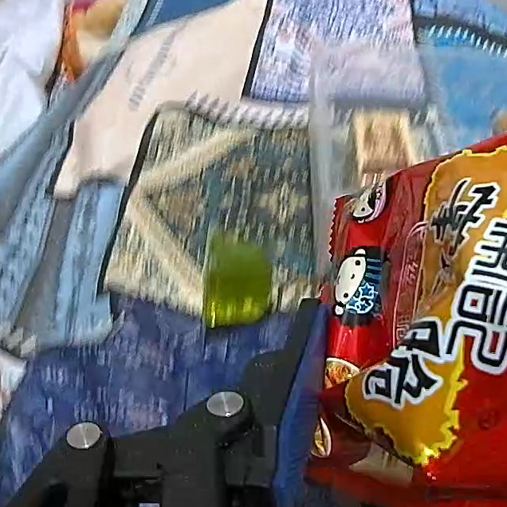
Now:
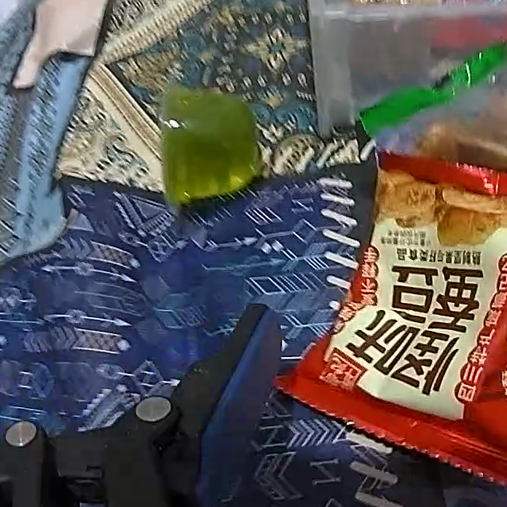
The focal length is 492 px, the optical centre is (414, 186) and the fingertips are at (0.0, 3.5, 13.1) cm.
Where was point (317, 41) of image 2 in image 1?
[317, 200]
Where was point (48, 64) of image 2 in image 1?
[90, 183]
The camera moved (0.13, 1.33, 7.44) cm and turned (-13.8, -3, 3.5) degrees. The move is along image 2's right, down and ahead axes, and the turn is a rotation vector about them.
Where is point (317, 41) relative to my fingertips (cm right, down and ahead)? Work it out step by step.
Match in image 1: (317, 200)
Lens distortion: too large to triangulate
Depth: about 18.0 cm
Right of the camera: about -3.7 cm
Down from the camera: about -5.5 cm
From the fingertips = (right, down, depth) - fingertips = (-3.7, -5.5, 18.0) - (0.0, 3.5, 13.1) = (-3.7, -9.0, 4.9) cm
If I closed now, would that point be between the fingertips? no
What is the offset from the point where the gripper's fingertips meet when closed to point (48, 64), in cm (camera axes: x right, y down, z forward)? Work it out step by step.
Match in image 1: (90, 183)
Lens distortion: too large to triangulate
Depth: about 23.2 cm
Right of the camera: about -22.5 cm
Down from the camera: about -7.5 cm
From the fingertips = (right, down, depth) - fingertips = (-22.5, -7.5, 23.2) - (0.0, 3.5, 13.1) = (-22.5, -11.0, 10.1) cm
If I closed now, would that point be between the fingertips? no
